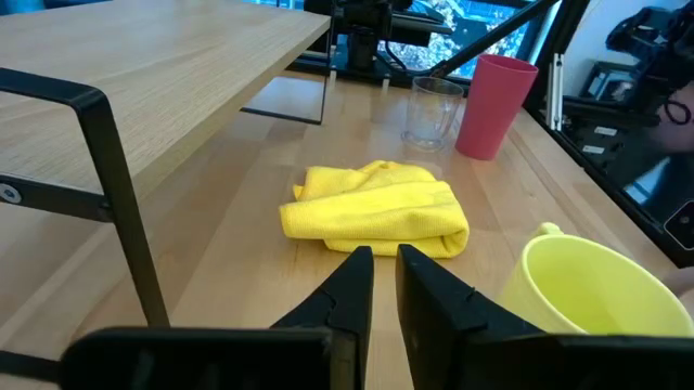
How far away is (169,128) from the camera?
0.157m

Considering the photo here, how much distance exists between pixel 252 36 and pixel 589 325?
0.338m

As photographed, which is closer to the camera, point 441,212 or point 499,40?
point 441,212

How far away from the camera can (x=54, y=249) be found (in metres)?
0.269

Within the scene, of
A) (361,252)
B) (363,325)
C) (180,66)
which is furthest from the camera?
(180,66)

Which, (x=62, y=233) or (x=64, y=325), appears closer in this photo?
(x=64, y=325)

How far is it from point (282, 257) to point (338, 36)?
23.11 inches

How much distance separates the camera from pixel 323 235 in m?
0.305

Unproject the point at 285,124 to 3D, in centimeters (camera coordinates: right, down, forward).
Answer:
(-9.5, -10.9, 51.7)

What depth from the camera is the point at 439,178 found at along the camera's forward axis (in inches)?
17.67

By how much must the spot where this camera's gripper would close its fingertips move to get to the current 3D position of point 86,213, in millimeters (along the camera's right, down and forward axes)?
(-101, -14, 10)

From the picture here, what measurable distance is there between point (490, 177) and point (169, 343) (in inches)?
19.02

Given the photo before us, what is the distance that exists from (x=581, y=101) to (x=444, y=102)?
416 millimetres

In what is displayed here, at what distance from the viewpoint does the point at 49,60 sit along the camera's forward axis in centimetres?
19.9

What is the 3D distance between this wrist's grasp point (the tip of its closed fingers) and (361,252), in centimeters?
1.4

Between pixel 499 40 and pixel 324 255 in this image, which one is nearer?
pixel 324 255

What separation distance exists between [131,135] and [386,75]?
0.632 meters

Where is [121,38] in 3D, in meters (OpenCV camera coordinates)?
(-0.164, -0.115, 0.250)

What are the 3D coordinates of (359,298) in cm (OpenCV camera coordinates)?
(0.2, 2.0, 6.9)

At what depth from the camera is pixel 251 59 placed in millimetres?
251

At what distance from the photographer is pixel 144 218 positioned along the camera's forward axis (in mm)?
318

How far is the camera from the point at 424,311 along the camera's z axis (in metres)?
0.075

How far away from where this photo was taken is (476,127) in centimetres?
48.7

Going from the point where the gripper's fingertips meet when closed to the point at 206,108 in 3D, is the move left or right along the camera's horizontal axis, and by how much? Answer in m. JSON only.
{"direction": "left", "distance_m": 0.084}

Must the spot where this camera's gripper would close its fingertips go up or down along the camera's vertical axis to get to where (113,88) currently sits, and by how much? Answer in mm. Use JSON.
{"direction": "up", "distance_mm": 77}

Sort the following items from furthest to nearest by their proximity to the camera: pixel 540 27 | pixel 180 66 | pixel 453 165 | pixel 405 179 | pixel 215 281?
pixel 540 27 → pixel 453 165 → pixel 405 179 → pixel 215 281 → pixel 180 66

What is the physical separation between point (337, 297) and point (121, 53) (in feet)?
0.802
